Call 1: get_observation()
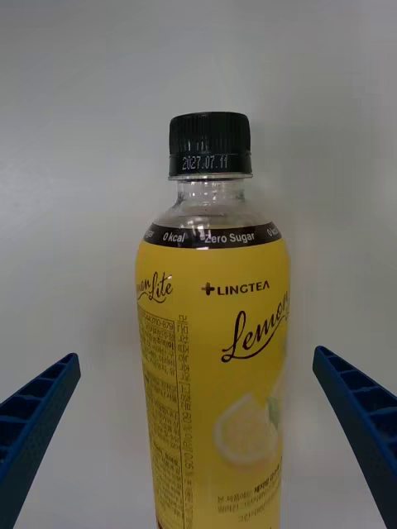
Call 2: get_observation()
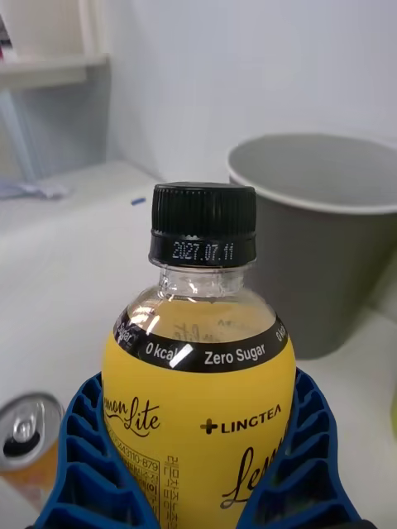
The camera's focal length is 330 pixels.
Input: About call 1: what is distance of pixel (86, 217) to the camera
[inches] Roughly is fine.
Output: Close to 6 inches.
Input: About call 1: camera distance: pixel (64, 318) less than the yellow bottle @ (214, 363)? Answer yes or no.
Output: no
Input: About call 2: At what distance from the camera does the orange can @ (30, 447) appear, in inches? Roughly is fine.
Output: The depth is 13 inches.
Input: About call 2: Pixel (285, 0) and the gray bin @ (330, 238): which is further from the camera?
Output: My answer is pixel (285, 0).
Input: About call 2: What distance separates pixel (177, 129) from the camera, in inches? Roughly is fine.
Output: That's 27 inches.
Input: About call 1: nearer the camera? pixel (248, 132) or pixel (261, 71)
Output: Pixel (248, 132) is nearer.
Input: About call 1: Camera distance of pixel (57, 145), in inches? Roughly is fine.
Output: Its depth is about 6 inches.
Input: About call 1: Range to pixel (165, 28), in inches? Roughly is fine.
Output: About 6 inches from the camera.
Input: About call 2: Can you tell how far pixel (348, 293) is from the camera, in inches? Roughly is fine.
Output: It's roughly 13 inches from the lens.
